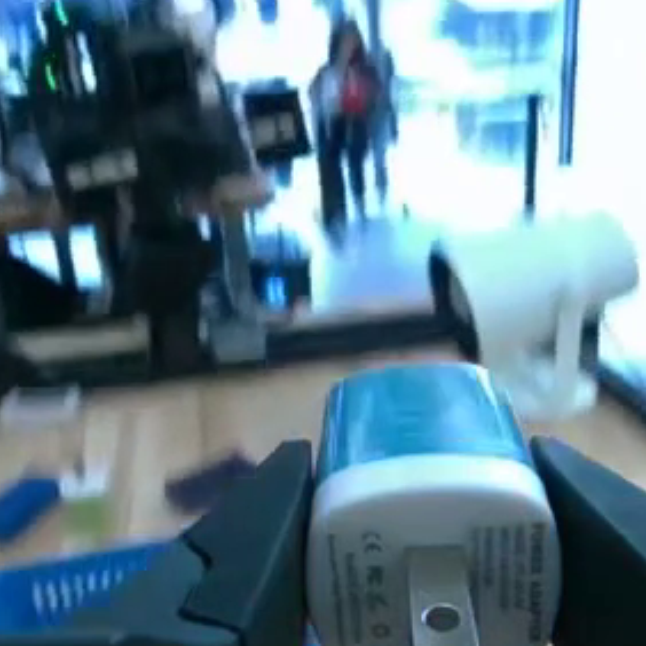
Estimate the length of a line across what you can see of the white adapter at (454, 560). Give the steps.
Physical span ~ 2.9 cm
Edge pixels: (308, 560), (557, 560)
Span in the image = 557 - 308 = 249 px
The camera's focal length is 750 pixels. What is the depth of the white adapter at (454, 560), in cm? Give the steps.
Distance = focal length * physical span / span in the image = 750 * 2.9 / 249 = 8.7 cm
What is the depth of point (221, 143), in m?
0.512
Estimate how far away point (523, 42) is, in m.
3.812
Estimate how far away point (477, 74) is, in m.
3.842
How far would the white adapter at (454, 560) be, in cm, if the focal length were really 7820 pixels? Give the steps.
Distance = focal length * physical span / span in the image = 7820 * 2.9 / 249 = 91.1 cm
